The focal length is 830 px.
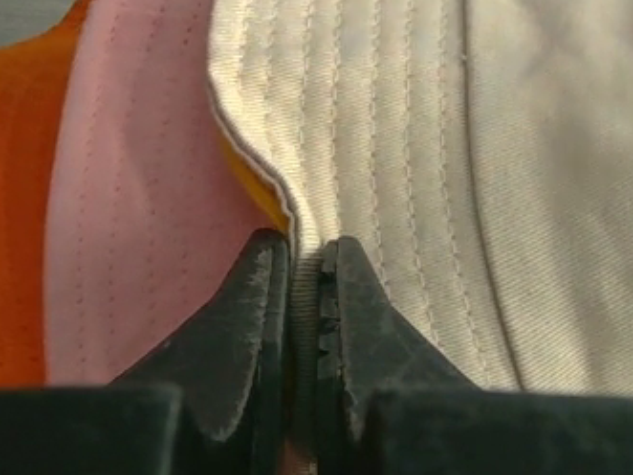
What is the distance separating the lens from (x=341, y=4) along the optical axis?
16.1cm

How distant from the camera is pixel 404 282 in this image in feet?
0.48

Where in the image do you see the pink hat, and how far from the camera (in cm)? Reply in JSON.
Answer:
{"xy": [136, 156], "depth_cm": 14.7}

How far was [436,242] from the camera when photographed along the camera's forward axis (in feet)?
0.48

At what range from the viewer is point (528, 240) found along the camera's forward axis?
151 mm

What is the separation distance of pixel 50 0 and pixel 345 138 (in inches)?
11.97

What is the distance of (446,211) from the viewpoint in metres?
0.15

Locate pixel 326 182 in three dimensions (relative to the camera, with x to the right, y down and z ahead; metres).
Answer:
(0.002, -0.010, 0.147)

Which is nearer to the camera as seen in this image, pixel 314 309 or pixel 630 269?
pixel 314 309

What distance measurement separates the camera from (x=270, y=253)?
0.419ft

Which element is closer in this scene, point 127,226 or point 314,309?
point 314,309

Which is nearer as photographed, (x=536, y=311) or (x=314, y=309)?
(x=314, y=309)

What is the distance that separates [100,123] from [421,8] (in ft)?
0.22

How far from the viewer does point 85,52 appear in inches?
5.96

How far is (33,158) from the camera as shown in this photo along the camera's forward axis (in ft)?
0.54

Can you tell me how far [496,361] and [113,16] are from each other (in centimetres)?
9.5

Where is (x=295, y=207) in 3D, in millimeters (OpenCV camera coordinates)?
(-3, -5, 136)

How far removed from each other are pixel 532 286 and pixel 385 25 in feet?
0.19
